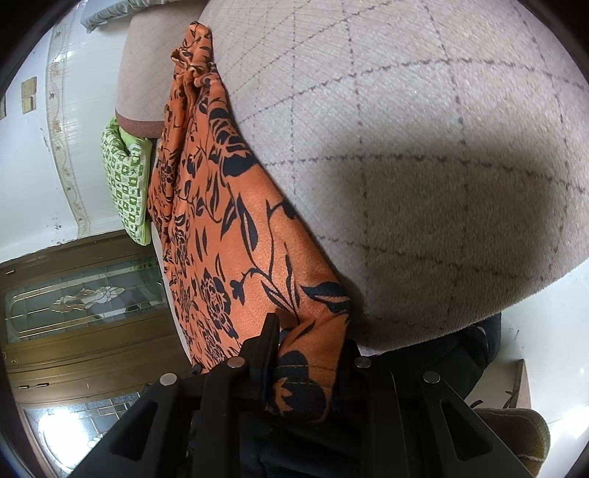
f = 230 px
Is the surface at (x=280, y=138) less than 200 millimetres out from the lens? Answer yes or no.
yes
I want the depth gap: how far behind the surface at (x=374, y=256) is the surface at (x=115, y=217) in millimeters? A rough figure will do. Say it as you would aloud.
one thousand sixty-three millimetres
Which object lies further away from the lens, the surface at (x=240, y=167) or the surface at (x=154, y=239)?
the surface at (x=154, y=239)
